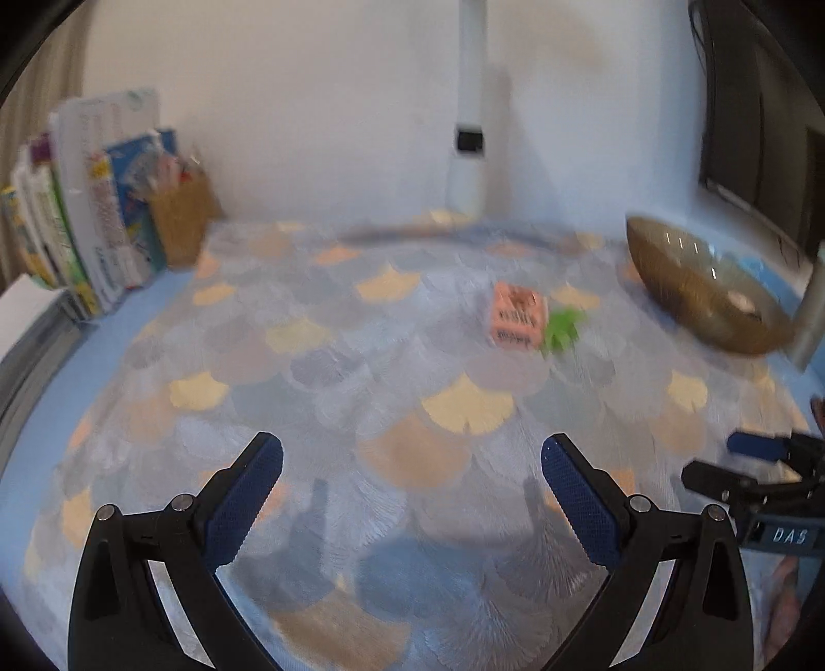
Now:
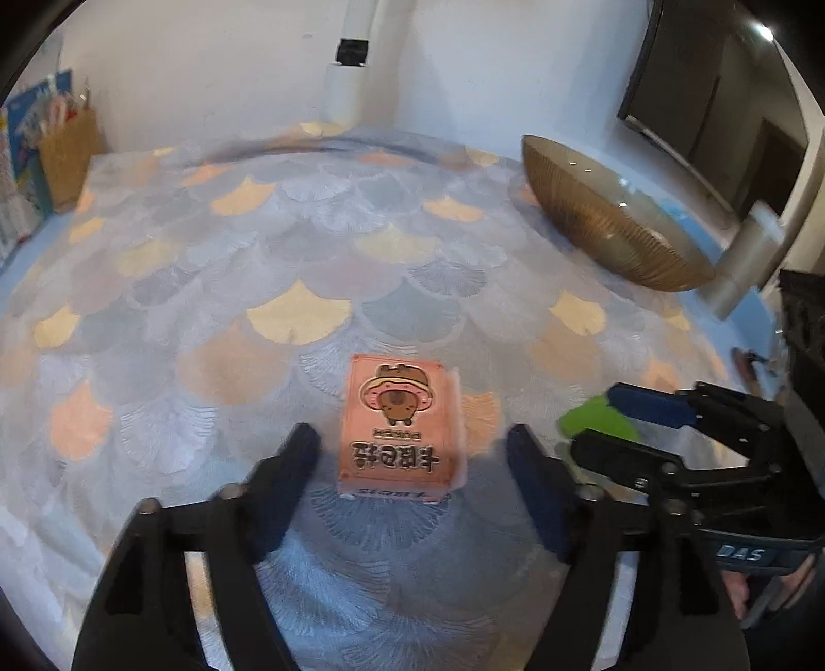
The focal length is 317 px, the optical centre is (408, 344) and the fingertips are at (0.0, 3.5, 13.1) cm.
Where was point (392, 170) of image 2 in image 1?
[521, 262]
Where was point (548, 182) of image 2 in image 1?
[652, 265]
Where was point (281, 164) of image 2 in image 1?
[418, 253]
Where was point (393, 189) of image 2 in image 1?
[527, 283]
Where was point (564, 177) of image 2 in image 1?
[665, 257]
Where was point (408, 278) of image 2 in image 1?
[554, 371]
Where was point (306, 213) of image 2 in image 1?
[455, 306]
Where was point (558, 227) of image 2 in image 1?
[661, 305]
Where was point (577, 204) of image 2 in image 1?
[677, 282]
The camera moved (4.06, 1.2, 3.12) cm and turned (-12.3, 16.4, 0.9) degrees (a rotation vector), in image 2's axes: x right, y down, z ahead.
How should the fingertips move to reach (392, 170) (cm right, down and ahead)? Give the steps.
In image 1: (521, 262)
Lens distortion: too large to triangulate
Depth ≈ 26.2 cm
Right of the camera ≈ -1.5 cm
Down from the camera ≈ -16.2 cm
Offset = (right, down, depth) - fingertips = (-1.5, -16.2, 26.2) - (0.0, 3.5, 13.1) = (-1.5, -19.7, 13.1) cm
Between the fingers? no
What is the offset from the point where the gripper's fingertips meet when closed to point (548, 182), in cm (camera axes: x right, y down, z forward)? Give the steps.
In image 1: (652, 265)
Lens distortion: too large to triangulate
Depth ≈ 22.9 cm
Right of the camera ≈ 12.1 cm
Down from the camera ≈ -14.0 cm
Offset = (right, down, depth) - fingertips = (12.1, -14.0, 22.9) - (0.0, 3.5, 13.1) = (12.1, -17.5, 9.8) cm
Between the fingers? no
